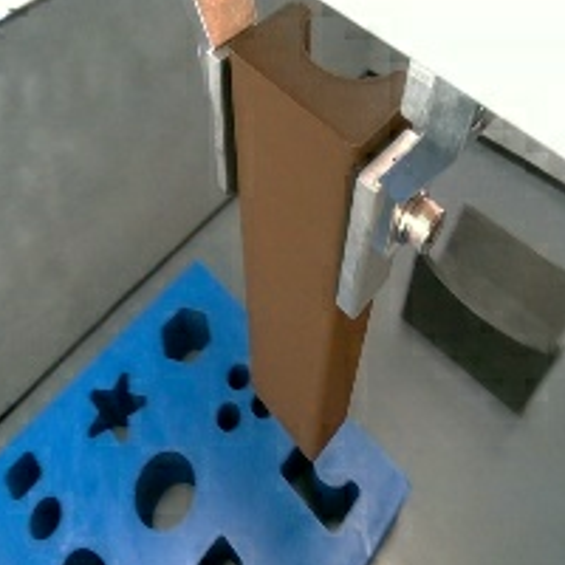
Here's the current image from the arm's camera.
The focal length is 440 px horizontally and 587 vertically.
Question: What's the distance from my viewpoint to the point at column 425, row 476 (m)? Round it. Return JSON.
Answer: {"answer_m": 0.35}

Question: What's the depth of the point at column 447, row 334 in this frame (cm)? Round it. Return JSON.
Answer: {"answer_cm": 39}

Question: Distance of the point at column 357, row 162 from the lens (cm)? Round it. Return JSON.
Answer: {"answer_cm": 12}

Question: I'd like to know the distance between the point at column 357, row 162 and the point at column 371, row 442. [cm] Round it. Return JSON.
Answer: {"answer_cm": 23}

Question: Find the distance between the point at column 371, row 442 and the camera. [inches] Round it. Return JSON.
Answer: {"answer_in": 12}

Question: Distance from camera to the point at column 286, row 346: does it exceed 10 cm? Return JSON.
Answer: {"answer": true}

